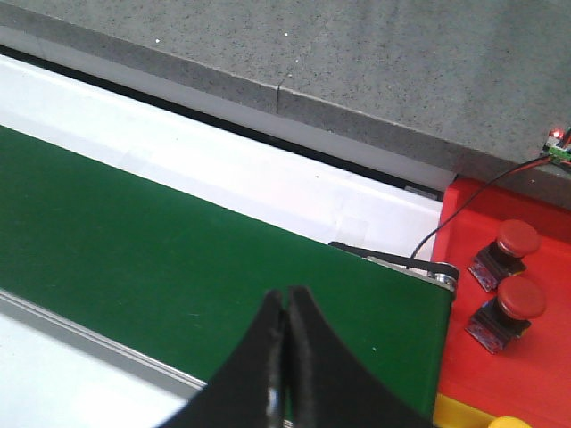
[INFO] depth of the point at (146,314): 13 inches
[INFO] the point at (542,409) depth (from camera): 15 inches
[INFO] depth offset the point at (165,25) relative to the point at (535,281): 4 inches
